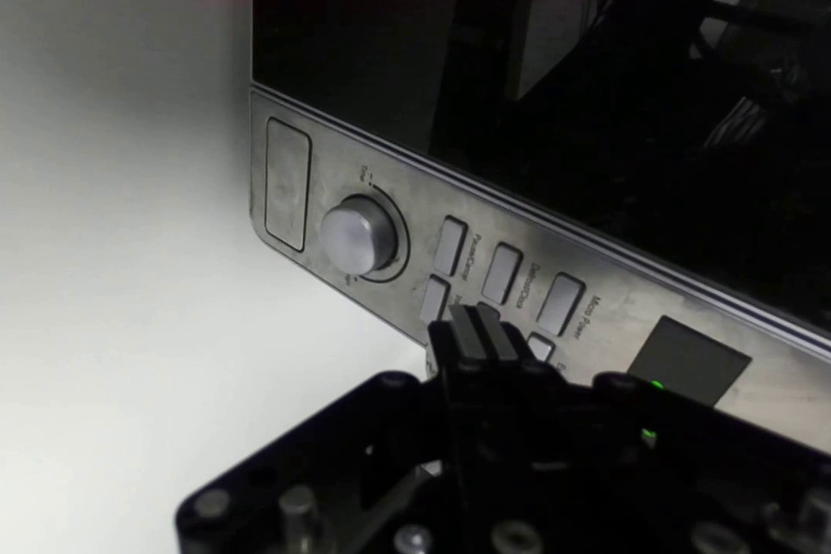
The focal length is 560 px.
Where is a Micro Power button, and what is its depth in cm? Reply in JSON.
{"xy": [561, 305], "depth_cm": 18.4}
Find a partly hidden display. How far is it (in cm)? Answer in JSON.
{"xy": [688, 357], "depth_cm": 16.4}
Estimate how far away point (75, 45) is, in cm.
19.4
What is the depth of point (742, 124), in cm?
13.6
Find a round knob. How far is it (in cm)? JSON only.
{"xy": [358, 236], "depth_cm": 22.1}
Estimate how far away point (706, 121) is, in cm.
14.0
